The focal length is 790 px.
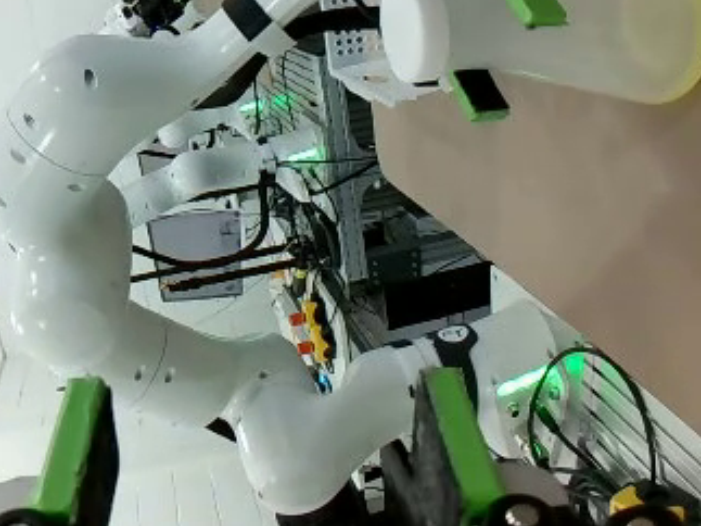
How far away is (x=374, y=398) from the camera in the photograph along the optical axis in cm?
88.7

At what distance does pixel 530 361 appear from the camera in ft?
2.986

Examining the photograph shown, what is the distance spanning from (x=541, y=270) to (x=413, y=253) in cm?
148.1

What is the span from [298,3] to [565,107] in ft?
0.728

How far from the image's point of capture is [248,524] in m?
3.195

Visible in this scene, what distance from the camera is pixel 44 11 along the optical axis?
12.296ft

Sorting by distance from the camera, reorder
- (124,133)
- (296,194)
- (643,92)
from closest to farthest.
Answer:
(643,92) → (124,133) → (296,194)

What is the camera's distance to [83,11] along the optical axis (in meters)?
3.827

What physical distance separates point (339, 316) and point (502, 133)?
4.918ft

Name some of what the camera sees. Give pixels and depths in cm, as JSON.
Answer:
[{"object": "flask", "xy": [608, 20], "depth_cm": 36.7}]

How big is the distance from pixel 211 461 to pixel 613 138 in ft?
10.699

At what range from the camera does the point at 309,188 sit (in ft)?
6.604

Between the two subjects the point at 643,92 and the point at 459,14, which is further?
the point at 643,92

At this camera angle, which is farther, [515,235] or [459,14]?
[515,235]

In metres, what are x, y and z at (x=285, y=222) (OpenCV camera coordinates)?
(-0.185, -0.114, 2.254)

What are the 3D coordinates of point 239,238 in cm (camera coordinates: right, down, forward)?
(-34.5, -7.7, 245.2)

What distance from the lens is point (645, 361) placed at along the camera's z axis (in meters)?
0.524

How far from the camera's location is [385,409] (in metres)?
0.890
